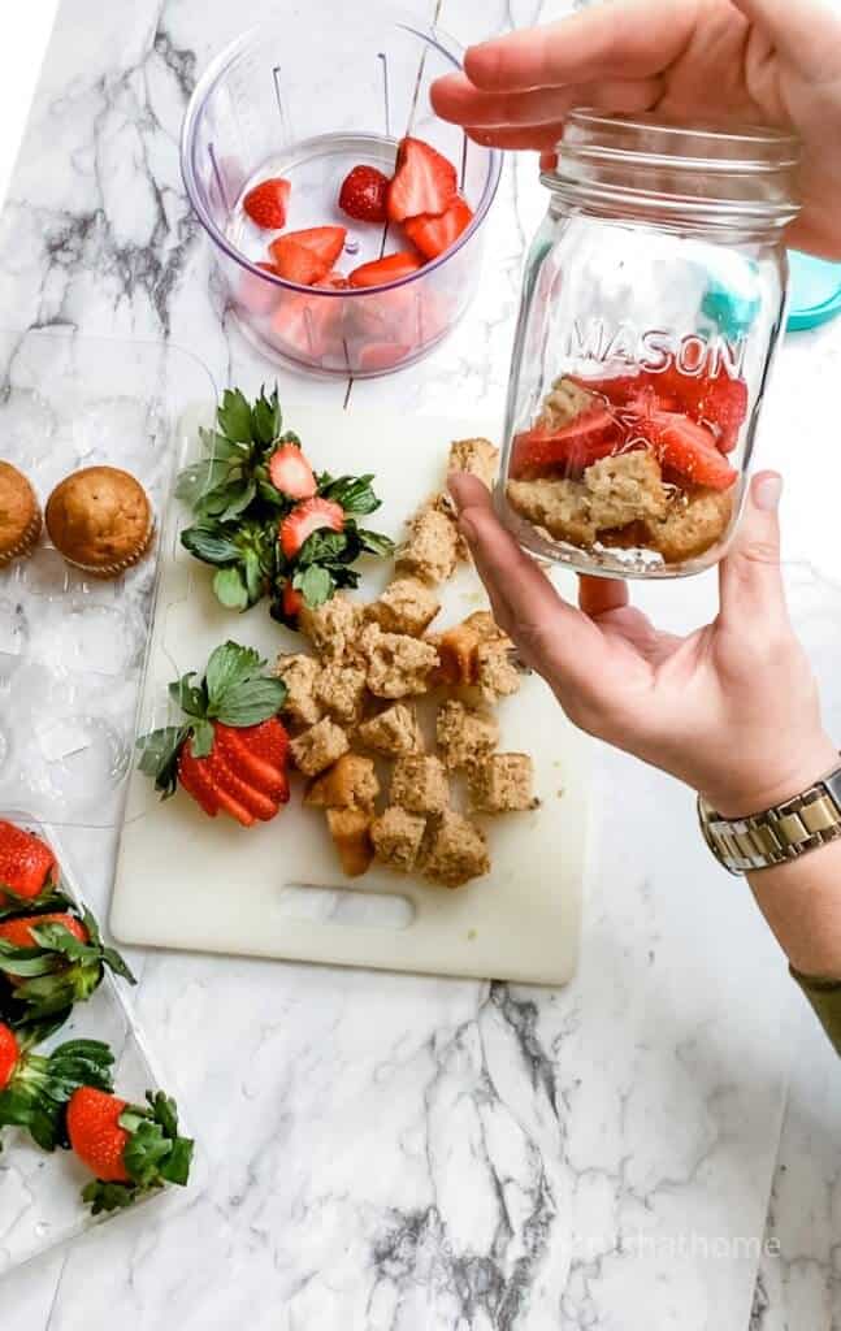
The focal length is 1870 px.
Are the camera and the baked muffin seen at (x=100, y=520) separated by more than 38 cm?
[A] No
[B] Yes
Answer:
[B] Yes
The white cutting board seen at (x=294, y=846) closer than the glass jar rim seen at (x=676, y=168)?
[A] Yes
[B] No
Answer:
[B] No
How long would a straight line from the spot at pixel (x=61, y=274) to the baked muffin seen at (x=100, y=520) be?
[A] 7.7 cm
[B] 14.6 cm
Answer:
[B] 14.6 cm
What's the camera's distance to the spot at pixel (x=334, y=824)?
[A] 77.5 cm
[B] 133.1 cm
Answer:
[A] 77.5 cm
